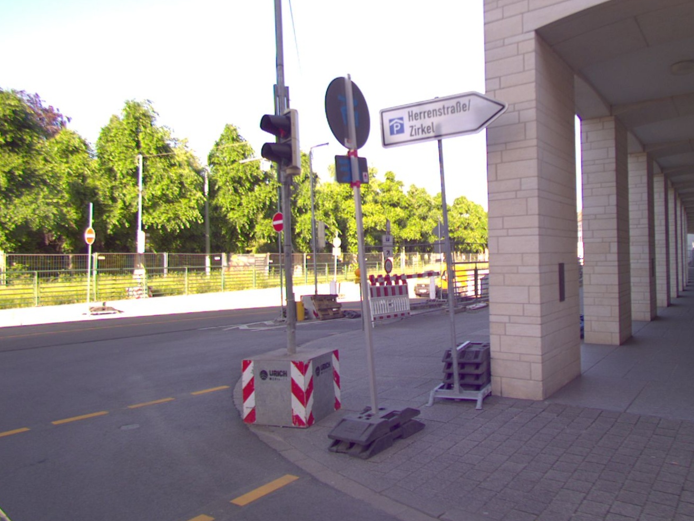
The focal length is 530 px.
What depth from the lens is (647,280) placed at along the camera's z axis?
1082cm

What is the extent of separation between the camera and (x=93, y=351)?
37.6 feet

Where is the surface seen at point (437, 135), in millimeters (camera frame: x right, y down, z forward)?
(912, -1209, 5153)

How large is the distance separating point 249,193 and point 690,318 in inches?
1186

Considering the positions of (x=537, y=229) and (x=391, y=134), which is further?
(x=391, y=134)

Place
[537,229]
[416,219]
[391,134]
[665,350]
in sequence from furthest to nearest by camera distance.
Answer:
[416,219], [665,350], [391,134], [537,229]

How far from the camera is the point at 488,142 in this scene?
5226mm

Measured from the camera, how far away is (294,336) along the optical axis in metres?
12.6

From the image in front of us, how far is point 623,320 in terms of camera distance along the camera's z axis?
26.2ft

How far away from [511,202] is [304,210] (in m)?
36.2

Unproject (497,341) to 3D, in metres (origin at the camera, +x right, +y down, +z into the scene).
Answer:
(2.81, 1.48, 9.61)

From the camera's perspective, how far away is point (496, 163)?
17.3ft

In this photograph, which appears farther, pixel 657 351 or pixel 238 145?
pixel 238 145

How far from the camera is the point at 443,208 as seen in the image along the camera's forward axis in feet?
212

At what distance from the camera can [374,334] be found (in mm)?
12219

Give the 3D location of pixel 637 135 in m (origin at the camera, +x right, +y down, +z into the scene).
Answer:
(5.78, -2.42, 9.87)

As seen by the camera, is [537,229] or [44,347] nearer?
[537,229]

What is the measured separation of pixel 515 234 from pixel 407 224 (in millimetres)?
50056

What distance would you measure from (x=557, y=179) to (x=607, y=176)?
339 centimetres

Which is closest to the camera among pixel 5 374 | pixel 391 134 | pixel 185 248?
pixel 391 134

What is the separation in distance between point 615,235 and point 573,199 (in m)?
2.82

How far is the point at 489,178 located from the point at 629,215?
476cm

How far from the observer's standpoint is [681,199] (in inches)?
760
